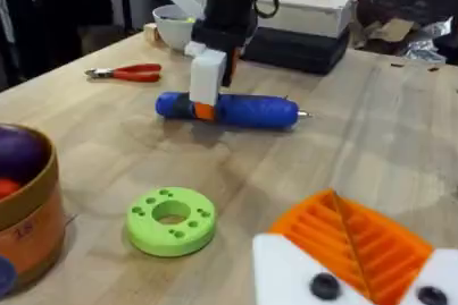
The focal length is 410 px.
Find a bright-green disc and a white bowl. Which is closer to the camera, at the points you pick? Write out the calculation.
Bright-green disc: at (172, 214), depth ≈ 42.8 cm
White bowl: at (174, 26), depth ≈ 79.9 cm
Comparison: 42.8 < 79.9
Closer: bright-green disc
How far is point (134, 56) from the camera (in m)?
0.840
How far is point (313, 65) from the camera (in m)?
0.776
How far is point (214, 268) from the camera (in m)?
0.379
